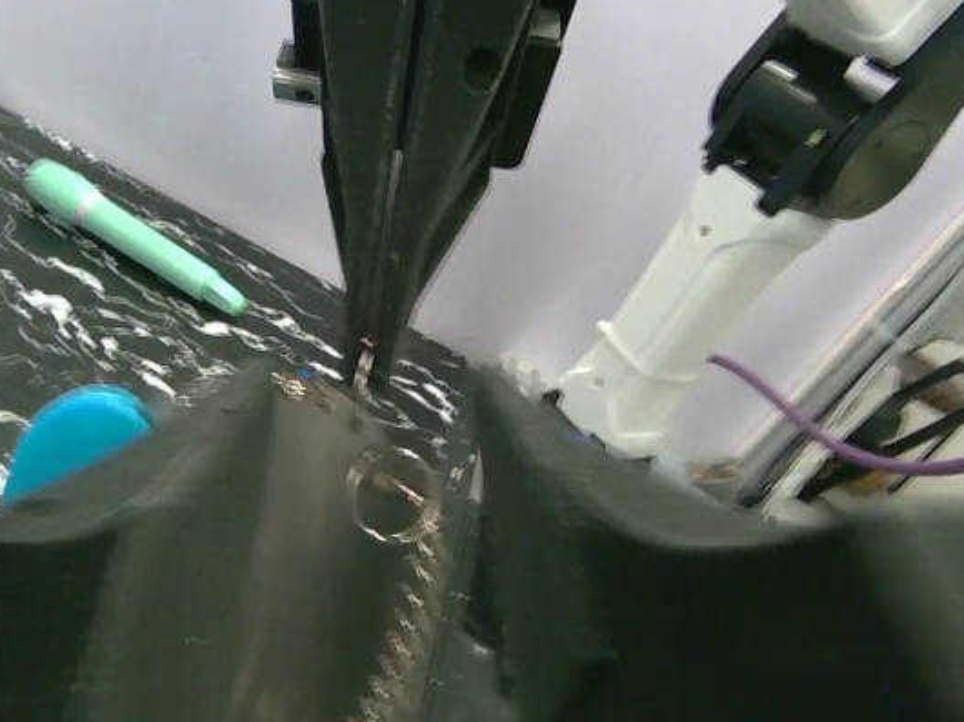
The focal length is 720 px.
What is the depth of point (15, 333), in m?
0.531
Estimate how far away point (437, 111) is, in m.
0.158
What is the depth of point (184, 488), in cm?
8.1
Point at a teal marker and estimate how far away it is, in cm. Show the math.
Position in the image: (60, 190)
Edges: (27, 170), (245, 301)
Apparent size = sqrt((245 - 27)^2 + (301 - 170)^2) = 254 px
Actual size: about 23.6 cm
Distance = focal length * actual size / apparent size = 720 * 23.6 / 254 = 66.9 cm
